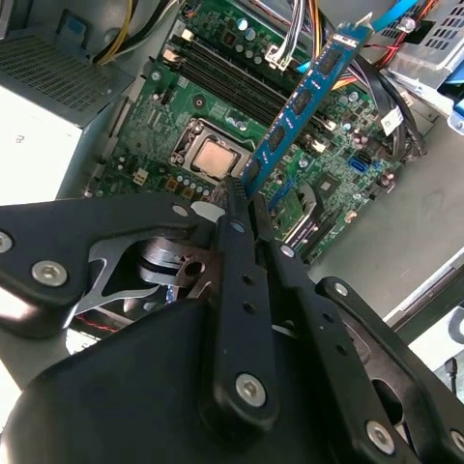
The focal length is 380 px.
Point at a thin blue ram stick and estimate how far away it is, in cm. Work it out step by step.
Pixel: (319, 79)
Opposite edges: (243, 185), (359, 24)
Size in pixels = √((359 - 243)² + (185 - 24)²) = 198 px
Actual size ≈ 7.6 cm
Depth = focal length × actual size / size in pixels = 380 × 7.6 / 198 = 14.6 cm
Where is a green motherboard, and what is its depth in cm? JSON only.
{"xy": [211, 97], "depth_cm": 33.8}
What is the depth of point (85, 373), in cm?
6.3
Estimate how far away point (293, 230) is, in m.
0.323
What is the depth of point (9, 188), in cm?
23.2
